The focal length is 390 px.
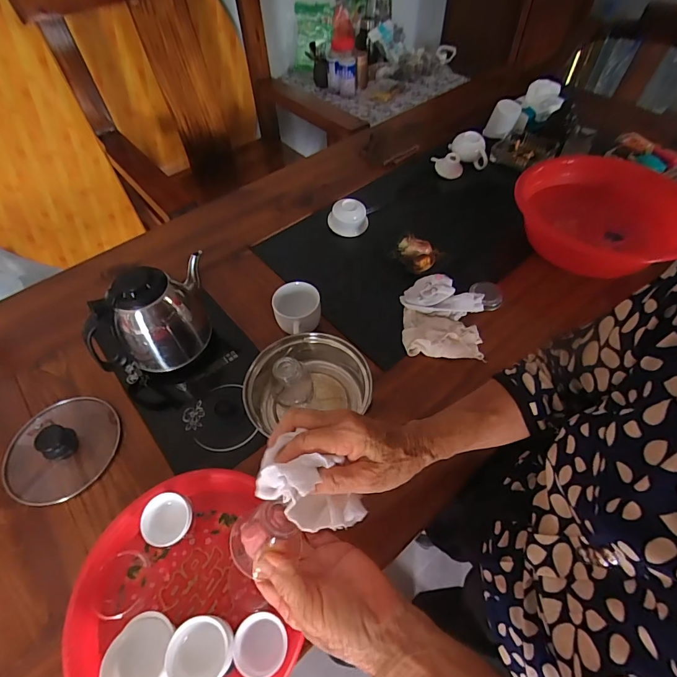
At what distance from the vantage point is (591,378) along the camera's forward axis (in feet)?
1.09

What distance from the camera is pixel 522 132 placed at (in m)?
0.98

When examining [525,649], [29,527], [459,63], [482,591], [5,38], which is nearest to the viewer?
[525,649]

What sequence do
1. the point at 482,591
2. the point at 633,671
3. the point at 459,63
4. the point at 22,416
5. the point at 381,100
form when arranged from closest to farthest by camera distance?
the point at 633,671, the point at 482,591, the point at 22,416, the point at 381,100, the point at 459,63

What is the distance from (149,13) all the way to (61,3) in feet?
0.69

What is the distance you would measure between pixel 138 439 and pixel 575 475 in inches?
20.65

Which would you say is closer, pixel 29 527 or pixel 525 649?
pixel 525 649

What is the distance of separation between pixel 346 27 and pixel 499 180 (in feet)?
3.98

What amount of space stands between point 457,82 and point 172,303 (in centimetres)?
160.2

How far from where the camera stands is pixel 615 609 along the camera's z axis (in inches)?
9.57

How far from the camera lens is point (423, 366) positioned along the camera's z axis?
607 mm

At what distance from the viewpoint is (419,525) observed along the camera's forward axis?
48.6 cm

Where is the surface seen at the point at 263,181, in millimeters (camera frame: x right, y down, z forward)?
(-172, -357, 883)

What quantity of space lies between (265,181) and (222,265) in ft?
0.89

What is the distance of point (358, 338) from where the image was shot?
0.65 m

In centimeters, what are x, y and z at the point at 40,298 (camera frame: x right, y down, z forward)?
(-55.6, -7.5, 72.3)

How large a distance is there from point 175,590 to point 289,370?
28.5 cm

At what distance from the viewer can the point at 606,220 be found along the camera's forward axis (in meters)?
0.76

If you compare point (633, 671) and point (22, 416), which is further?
point (22, 416)

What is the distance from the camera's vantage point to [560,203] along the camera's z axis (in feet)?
2.54

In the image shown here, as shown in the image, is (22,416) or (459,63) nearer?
(22,416)

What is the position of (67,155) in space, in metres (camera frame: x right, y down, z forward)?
(-0.911, -0.617, 1.304)

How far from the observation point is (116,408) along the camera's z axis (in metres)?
0.58
